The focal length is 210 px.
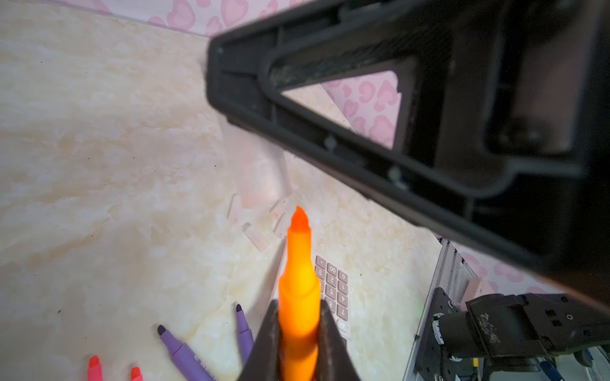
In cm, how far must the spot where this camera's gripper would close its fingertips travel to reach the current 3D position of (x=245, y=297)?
18.3

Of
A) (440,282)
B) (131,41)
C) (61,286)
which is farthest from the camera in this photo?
(440,282)

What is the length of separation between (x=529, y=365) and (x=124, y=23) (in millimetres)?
764

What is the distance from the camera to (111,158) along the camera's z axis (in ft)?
0.821

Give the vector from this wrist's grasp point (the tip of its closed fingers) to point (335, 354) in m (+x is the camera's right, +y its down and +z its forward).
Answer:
(0.012, -0.008, -0.035)

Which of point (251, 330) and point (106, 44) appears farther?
point (106, 44)

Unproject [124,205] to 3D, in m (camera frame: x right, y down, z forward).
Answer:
(-0.189, 0.016, 0.234)

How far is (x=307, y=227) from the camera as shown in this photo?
3.11 inches

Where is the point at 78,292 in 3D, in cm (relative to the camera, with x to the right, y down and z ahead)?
(-18.7, 8.2, 18.3)

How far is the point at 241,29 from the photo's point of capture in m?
0.048

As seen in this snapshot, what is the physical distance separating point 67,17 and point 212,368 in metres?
0.487

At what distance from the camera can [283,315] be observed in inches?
2.77

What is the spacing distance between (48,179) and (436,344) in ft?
1.871

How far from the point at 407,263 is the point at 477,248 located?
1.595 feet

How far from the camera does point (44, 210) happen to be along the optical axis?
197 mm

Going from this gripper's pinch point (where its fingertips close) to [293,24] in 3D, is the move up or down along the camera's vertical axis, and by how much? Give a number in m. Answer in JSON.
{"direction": "up", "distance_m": 0.086}

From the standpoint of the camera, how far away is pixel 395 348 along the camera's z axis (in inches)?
13.15

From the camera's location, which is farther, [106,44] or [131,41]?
[131,41]

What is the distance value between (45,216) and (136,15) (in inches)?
15.93

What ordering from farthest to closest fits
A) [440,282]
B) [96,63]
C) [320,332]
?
[440,282] → [96,63] → [320,332]

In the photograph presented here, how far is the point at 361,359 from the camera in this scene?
29.4 cm

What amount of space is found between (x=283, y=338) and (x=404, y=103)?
0.281 ft

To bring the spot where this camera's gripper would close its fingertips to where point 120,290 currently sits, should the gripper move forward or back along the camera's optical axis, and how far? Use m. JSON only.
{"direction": "forward", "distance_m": 0.104}

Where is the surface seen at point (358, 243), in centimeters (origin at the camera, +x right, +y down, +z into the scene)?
(11.8, 9.6, 41.1)

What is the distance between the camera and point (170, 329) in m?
0.203

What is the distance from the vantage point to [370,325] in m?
0.329

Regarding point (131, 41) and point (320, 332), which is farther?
point (131, 41)
